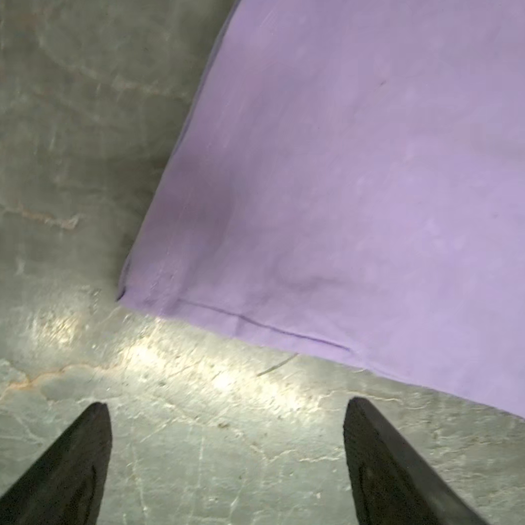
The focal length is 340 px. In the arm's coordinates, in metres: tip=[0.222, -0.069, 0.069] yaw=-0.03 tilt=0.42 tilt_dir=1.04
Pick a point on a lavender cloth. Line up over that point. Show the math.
Lavender cloth: at (431, 202)
Spot straight below the gripper: (198, 340)
Error right in the image ≈ 0.114 m
Error up in the image ≈ 0.057 m
Image right, in the arm's axes = (cos(yaw), sin(yaw)) = (cos(-0.03), sin(-0.03)) = (1.000, -0.030)
Image up, in the arm's axes = (-sin(yaw), cos(yaw)) = (0.030, 1.000)
Move = error right × image right + error up × image up = 0.114 × (1.000, -0.030) + 0.057 × (0.030, 1.000) = (0.116, 0.054) m
New position = tip + move = (0.222, -0.069) + (0.116, 0.054) = (0.338, -0.015) m
Distance to move = √(0.116² + 0.054²) = 0.128 m
Lined up before the move (within 0.02 m)? 0.128 ≥ 0.02, so no
